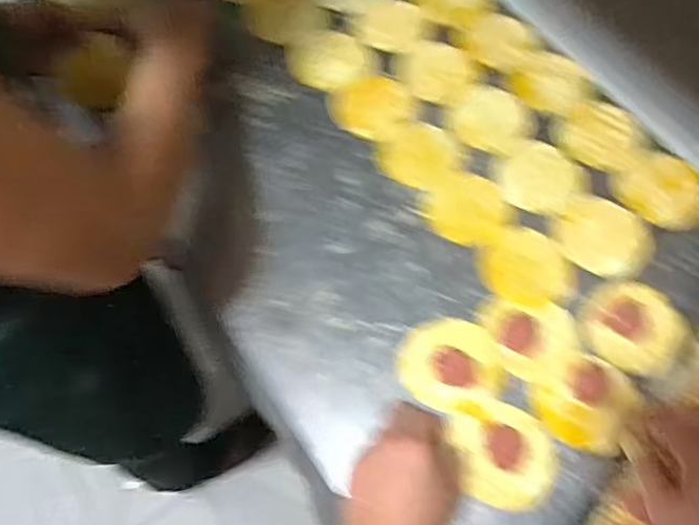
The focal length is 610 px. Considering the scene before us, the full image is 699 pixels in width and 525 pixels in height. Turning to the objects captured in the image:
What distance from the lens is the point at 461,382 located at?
528 millimetres

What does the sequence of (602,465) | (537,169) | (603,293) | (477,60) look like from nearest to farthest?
(602,465) → (603,293) → (537,169) → (477,60)

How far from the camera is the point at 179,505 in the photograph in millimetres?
1284

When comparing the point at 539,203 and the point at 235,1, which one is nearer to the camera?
the point at 539,203

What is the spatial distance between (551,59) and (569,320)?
1.031ft

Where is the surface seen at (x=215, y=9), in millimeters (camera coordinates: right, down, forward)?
(-157, -299, 716)

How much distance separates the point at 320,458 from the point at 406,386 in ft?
0.31

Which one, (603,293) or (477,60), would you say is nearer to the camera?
(603,293)

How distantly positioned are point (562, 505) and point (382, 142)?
14.95 inches

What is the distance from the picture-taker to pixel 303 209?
609 mm

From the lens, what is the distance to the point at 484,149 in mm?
637

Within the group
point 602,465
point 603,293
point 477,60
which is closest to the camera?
point 602,465

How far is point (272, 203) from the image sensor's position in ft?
2.00

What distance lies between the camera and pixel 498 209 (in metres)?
0.61

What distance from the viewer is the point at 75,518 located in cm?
126.1

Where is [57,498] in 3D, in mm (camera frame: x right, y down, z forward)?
(-595, 482, 1262)

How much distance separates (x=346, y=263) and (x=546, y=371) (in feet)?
0.68

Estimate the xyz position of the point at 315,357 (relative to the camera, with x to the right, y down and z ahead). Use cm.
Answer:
(-3.0, 8.3, 53.8)

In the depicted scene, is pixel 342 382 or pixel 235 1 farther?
pixel 235 1

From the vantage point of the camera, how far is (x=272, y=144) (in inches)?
25.06

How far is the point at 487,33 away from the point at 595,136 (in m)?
0.18

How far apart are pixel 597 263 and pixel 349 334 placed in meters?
0.24

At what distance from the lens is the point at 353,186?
24.43 inches
